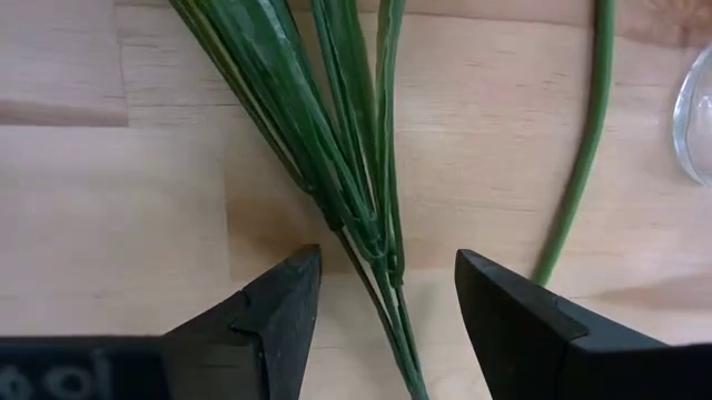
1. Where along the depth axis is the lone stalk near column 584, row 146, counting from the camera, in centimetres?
It's about 11.7 centimetres away.
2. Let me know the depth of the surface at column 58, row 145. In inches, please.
The surface at column 58, row 145 sits about 3.5 inches away.
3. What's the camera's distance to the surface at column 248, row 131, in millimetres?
Approximately 96 millimetres.
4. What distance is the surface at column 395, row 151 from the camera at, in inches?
Depth: 4.1 inches.
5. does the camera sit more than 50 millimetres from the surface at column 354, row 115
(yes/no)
yes
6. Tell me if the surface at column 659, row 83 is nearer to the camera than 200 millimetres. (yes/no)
yes
